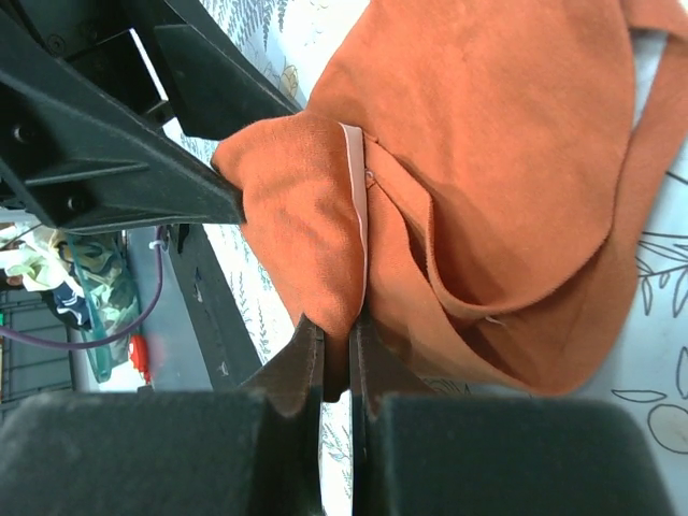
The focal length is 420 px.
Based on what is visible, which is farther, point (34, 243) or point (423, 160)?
point (34, 243)

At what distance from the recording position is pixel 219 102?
0.18 metres

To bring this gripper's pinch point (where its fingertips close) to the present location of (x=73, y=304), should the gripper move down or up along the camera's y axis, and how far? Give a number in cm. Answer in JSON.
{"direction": "down", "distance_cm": 6.6}

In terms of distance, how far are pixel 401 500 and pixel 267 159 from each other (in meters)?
0.12

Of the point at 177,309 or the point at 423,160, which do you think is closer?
the point at 423,160

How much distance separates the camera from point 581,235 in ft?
0.28

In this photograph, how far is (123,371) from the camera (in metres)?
0.84

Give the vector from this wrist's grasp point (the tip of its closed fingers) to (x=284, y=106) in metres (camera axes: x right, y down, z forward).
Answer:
(-0.022, -0.081, 0.018)

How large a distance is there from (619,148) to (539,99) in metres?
0.02

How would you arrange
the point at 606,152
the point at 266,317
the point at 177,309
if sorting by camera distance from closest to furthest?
1. the point at 606,152
2. the point at 266,317
3. the point at 177,309

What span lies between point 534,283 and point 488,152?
33 millimetres

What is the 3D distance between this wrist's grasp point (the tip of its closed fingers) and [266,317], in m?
0.11

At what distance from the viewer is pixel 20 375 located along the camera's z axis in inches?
86.95

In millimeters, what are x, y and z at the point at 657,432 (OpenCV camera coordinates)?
(61, 33, 82)

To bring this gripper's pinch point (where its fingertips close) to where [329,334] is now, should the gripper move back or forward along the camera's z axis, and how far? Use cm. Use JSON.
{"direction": "back", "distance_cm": 3.2}

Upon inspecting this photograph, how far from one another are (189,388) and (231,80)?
0.38m

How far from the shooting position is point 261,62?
0.22 meters

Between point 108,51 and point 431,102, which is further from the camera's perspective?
point 108,51

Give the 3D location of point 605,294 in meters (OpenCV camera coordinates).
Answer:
(0.053, 0.006, 0.085)

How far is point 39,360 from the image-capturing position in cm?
229.5

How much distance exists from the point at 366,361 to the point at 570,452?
64 millimetres

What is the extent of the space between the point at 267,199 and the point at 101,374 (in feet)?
2.68

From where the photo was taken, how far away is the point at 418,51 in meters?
0.11

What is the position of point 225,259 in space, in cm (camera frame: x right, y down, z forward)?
(-8.5, -0.2, 30.2)

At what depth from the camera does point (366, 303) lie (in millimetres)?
132

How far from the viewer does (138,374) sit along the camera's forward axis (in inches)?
31.59

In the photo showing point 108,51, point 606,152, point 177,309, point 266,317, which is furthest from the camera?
point 177,309
